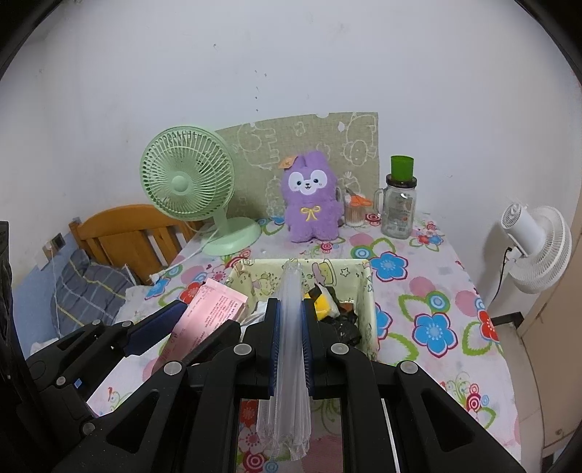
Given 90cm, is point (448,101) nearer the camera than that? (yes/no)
Yes
